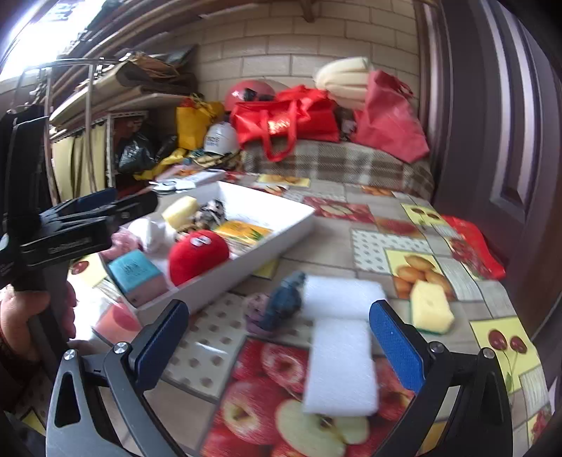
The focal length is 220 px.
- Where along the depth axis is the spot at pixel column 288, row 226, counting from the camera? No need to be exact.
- 29 centimeters.
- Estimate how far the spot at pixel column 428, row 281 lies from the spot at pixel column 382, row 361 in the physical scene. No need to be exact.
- 16 centimeters.
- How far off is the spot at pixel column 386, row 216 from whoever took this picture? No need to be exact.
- 44 centimeters.
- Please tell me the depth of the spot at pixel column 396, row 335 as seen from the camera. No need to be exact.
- 8 centimeters.
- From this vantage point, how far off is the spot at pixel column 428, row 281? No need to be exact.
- 25 centimeters.
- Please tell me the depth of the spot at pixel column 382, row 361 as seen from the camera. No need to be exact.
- 15 centimeters.
